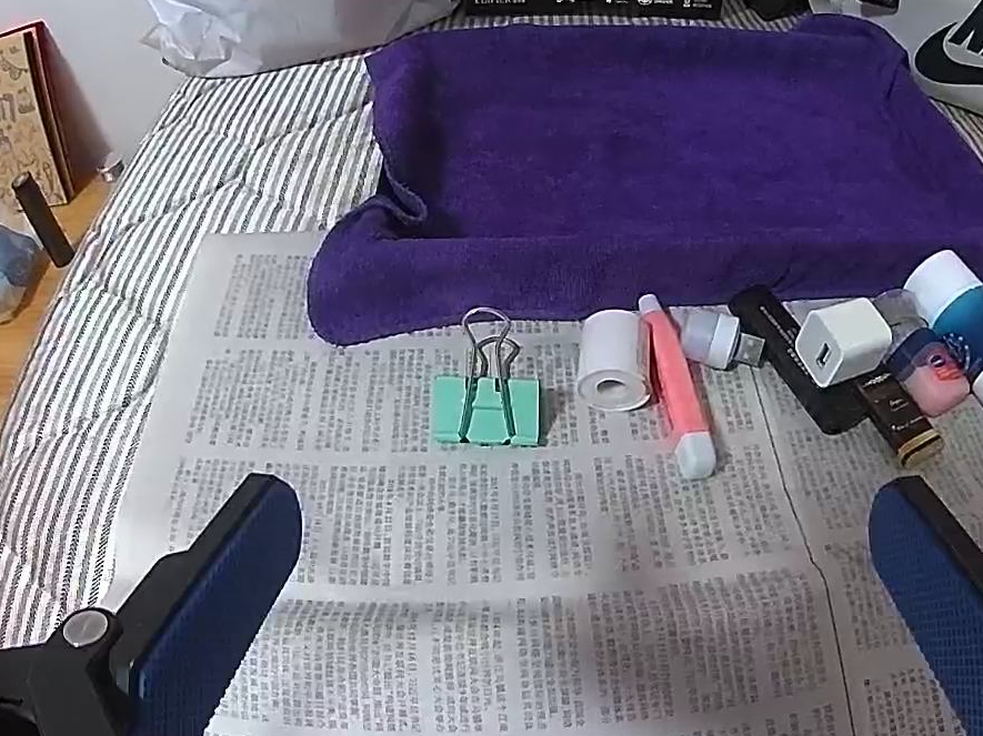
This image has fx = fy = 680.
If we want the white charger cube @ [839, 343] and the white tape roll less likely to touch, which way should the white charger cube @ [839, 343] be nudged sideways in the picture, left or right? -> Right.
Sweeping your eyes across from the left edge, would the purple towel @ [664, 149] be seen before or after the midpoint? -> After.
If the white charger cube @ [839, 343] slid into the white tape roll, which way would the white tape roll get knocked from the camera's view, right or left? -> Left.
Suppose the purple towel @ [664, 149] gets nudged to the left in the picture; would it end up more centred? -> Yes.
